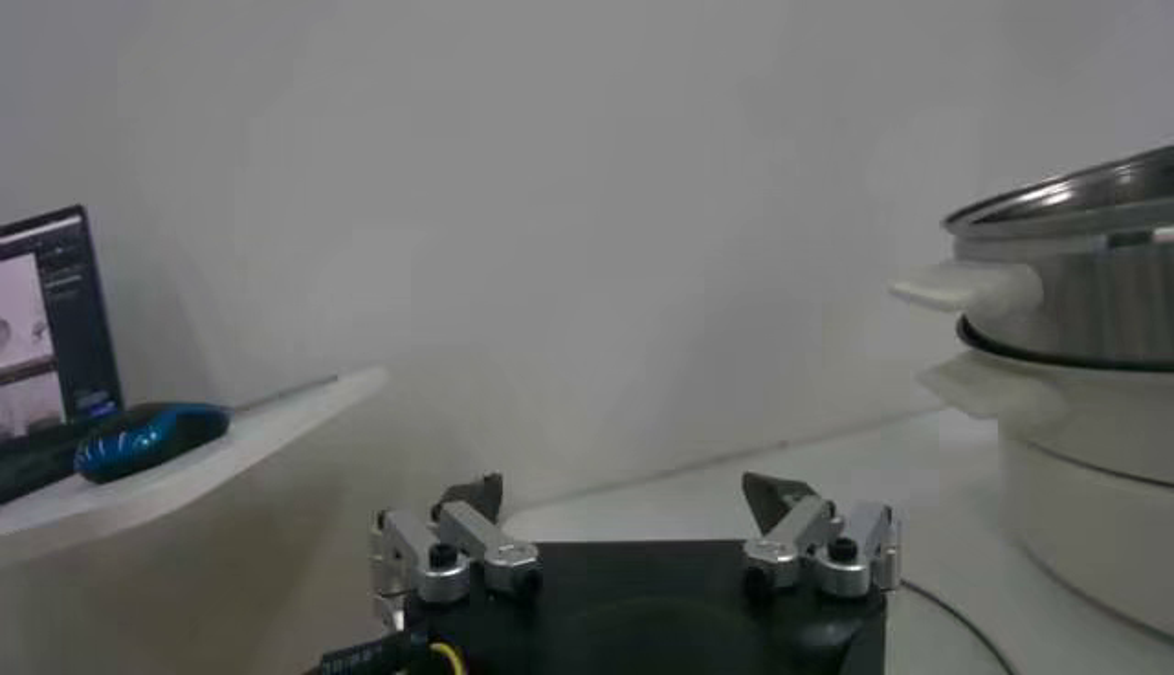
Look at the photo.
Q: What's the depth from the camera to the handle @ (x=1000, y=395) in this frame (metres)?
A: 0.316 m
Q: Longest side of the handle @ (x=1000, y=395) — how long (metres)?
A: 0.078 m
